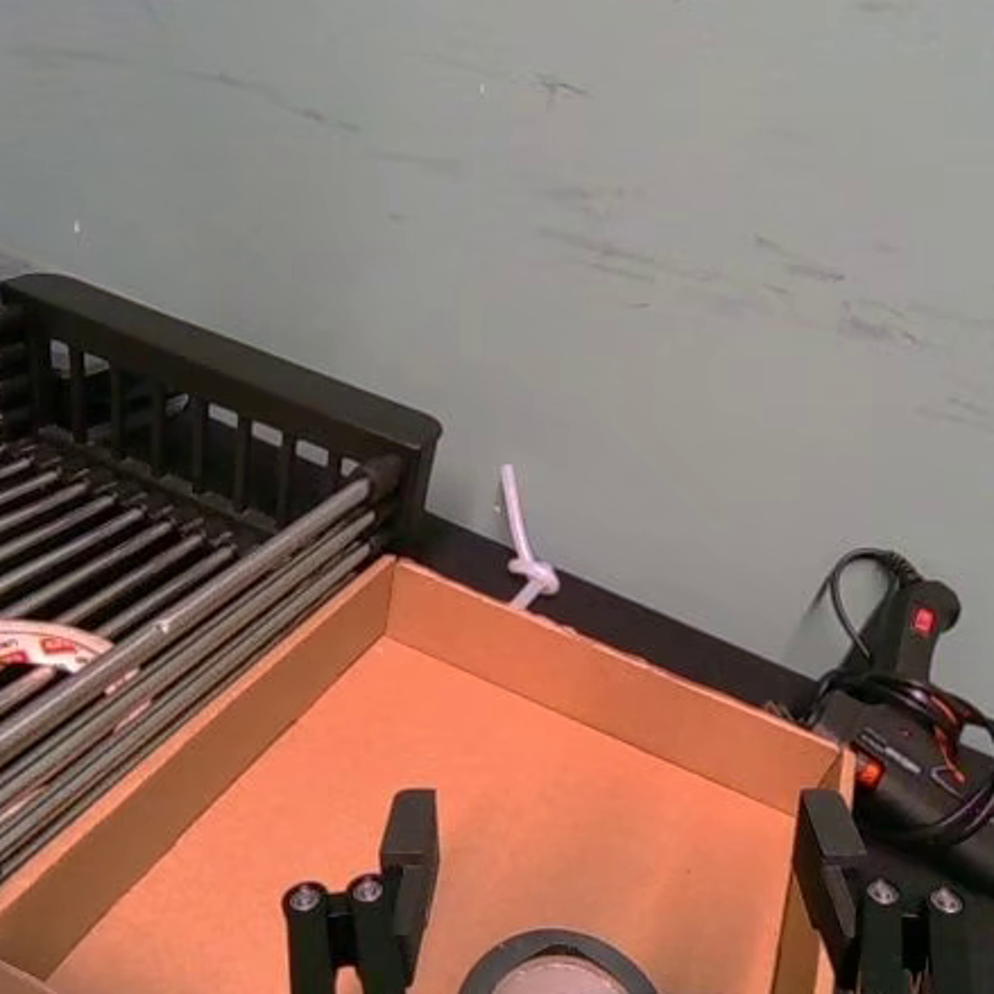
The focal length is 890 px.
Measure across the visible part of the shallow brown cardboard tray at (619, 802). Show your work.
Real span ~ 25.7 cm
Edges: (45, 849), (844, 764)
Apparent span = sqrt((844 - 45)**2 + (849 - 764)**2) = 804 px
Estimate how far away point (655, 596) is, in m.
0.460
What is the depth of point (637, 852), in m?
0.318
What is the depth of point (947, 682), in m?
0.421
